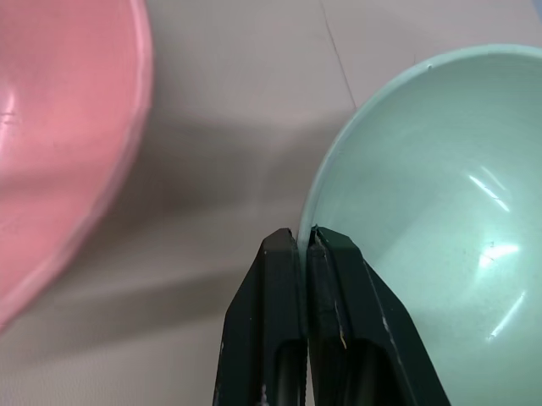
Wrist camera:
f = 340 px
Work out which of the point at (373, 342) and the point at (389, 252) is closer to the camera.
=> The point at (373, 342)
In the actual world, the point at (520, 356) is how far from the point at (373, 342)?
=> About 11.4 cm
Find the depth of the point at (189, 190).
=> About 13.1 cm
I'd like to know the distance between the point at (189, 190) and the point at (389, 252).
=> About 8.2 cm
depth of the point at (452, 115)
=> About 12.0 cm
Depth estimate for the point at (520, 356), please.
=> About 13.0 cm
